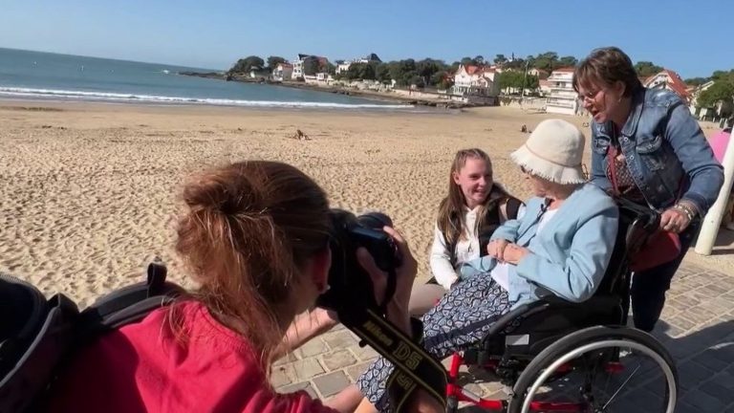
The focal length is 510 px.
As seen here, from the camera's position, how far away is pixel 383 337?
1332 mm

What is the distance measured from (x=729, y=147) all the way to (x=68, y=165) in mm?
11738

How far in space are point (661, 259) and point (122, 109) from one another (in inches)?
1180

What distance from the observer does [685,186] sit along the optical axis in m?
2.74

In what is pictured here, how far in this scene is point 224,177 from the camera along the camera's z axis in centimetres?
104

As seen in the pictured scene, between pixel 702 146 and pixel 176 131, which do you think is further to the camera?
pixel 176 131

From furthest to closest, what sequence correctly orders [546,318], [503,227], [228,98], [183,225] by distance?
[228,98]
[503,227]
[546,318]
[183,225]

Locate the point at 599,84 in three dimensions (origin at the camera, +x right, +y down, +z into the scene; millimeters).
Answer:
(1197, -627, 2605)

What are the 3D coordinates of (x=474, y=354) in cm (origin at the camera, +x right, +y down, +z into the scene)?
(51, 71, 242)

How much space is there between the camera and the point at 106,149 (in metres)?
13.3

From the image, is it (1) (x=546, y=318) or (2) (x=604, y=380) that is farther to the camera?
(2) (x=604, y=380)

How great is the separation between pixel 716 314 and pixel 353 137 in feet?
56.1

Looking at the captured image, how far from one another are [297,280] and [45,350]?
1.58 feet

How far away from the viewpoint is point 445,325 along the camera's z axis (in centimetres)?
251

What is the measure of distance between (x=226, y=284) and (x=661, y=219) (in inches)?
81.9

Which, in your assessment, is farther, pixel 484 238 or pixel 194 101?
pixel 194 101

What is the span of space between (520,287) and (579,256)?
347 mm

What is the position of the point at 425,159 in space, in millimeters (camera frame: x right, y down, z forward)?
(1794, -1444, 15453)

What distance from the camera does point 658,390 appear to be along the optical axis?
317cm

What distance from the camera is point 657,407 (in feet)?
9.89

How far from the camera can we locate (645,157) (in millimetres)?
2725

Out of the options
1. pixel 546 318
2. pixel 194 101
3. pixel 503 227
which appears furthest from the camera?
pixel 194 101

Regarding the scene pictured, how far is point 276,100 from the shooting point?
54.7 metres
